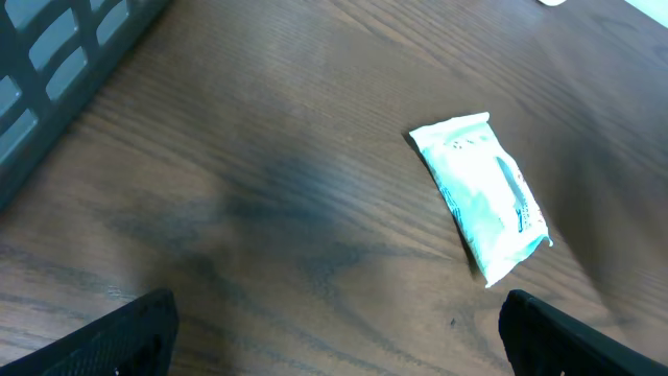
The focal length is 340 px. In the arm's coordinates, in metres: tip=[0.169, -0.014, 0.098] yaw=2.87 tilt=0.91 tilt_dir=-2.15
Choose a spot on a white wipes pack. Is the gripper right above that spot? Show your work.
White wipes pack: pixel (481, 183)
Going straight down, the gripper lands at: (264, 318)
Error right in the image ~ 0.143 m
Error up in the image ~ 0.093 m
Image right, in the arm's axes = (cos(yaw), sin(yaw)) = (cos(2.87), sin(2.87)) = (-0.963, 0.268)
Image up, in the arm's axes = (-sin(yaw), cos(yaw)) = (-0.268, -0.963)
Move = error right * image right + error up * image up = 0.143 * (-0.963, 0.268) + 0.093 * (-0.268, -0.963) = (-0.163, -0.051) m
New position = tip + move = (0.169, -0.014) + (-0.163, -0.051) = (0.006, -0.065) m
Length of the move = sqrt((-0.163)**2 + (-0.051)**2) = 0.171 m
Lined up (within 0.02 m)? 0.171 >= 0.02, so no
